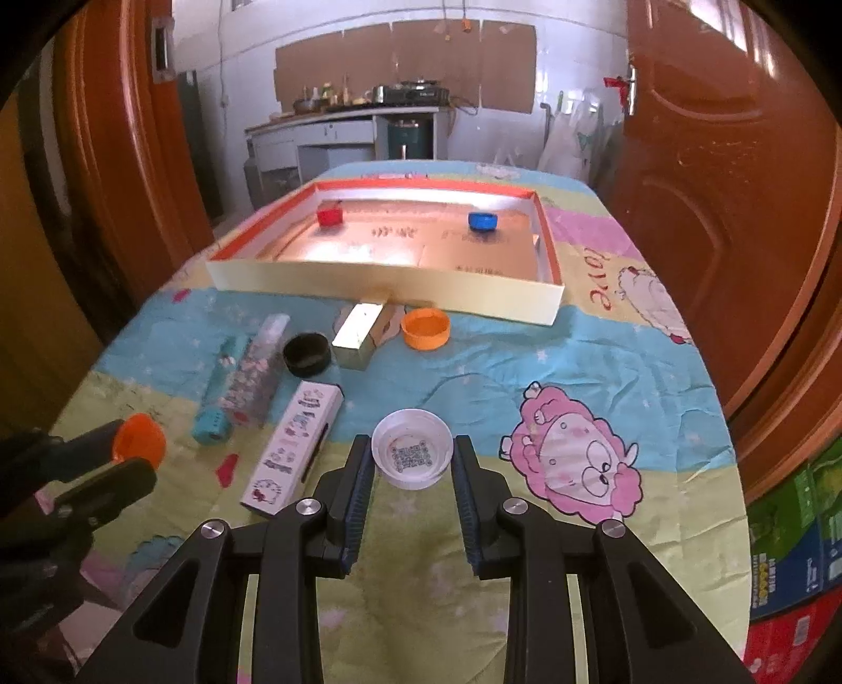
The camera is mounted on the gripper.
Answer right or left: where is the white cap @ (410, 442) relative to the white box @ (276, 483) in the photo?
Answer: right
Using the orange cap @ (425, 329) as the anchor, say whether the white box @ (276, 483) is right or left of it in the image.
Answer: left
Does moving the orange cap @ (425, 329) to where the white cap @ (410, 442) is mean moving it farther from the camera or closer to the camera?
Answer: closer
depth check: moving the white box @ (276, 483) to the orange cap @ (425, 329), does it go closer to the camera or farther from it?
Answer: farther
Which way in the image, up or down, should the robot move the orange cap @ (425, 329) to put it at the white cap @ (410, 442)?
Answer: down
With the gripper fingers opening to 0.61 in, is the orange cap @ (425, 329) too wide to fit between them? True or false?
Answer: true
